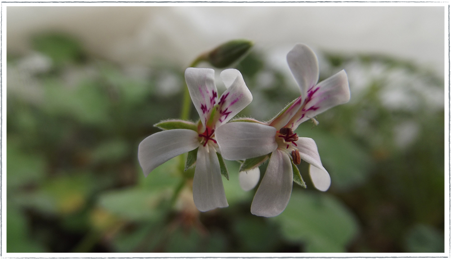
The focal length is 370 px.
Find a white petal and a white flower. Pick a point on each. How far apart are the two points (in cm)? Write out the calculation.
White petal: at (208, 182), depth ≈ 6.0 cm
White flower: at (285, 137), depth ≈ 6.1 cm
Gap in the image plane ≈ 1.5 cm
Depth gap = 6.1 - 6.0 = 0.1 cm
Straight-line distance = √(gap in the image plane² + depth gap²) = √(1.5² + 0.1²) = 1.5 cm
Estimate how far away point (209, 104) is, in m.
0.062
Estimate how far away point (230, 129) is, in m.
0.056
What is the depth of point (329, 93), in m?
0.062
